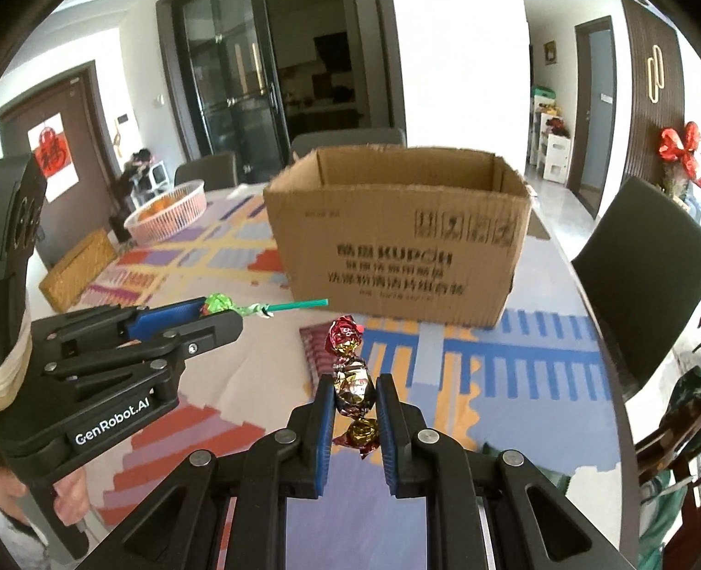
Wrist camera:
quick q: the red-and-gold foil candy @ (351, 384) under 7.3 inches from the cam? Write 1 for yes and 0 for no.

1

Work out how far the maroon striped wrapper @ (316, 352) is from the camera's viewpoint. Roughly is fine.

0.27 metres

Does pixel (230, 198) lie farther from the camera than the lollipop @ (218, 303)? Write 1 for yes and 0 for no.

1

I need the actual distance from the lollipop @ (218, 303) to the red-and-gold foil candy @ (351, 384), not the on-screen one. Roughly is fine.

0.09 metres

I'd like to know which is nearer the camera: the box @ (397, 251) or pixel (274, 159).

the box @ (397, 251)

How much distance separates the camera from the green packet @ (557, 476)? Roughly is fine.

0.14 metres

